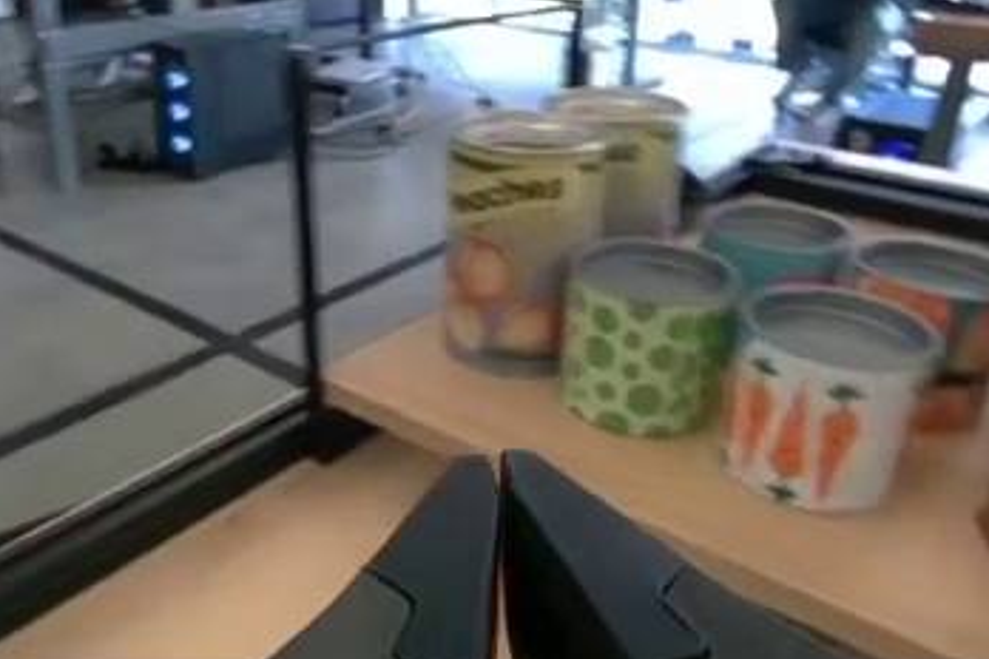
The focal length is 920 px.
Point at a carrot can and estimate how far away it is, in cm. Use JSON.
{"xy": [828, 396], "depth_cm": 29.6}
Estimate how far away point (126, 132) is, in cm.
343.2
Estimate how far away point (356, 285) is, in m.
2.49
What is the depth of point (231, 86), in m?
3.35
